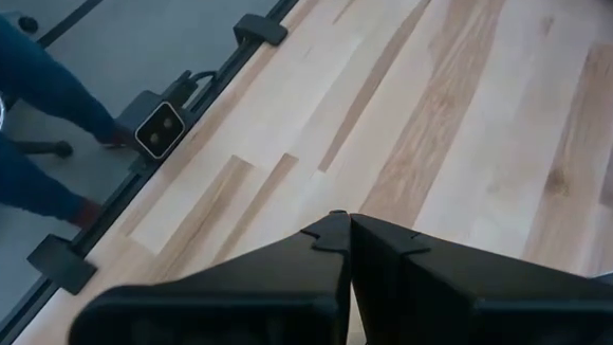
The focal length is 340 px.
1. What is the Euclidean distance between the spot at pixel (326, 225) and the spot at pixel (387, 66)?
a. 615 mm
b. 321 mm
b
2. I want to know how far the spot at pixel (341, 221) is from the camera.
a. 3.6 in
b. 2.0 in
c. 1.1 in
a
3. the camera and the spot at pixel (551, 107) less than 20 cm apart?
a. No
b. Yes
a
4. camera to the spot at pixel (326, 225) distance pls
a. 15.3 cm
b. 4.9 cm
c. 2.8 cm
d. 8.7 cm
d
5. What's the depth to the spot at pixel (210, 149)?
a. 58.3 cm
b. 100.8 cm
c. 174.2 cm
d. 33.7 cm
d
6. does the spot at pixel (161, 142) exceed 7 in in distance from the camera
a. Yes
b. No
a
